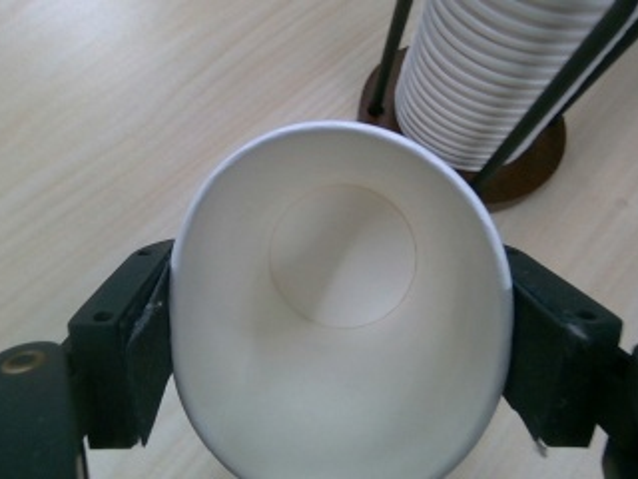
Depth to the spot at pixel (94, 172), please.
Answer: 8.4 inches
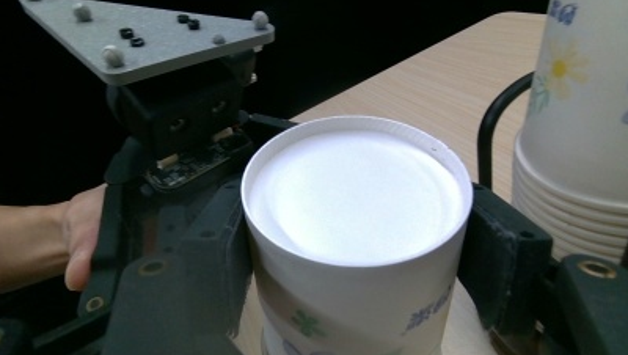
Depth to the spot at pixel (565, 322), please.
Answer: 2.4 inches
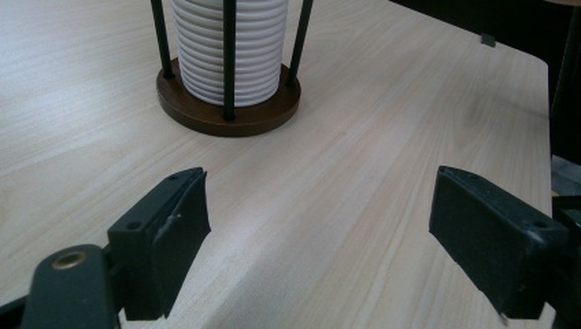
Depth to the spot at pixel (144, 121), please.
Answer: 7.7 inches
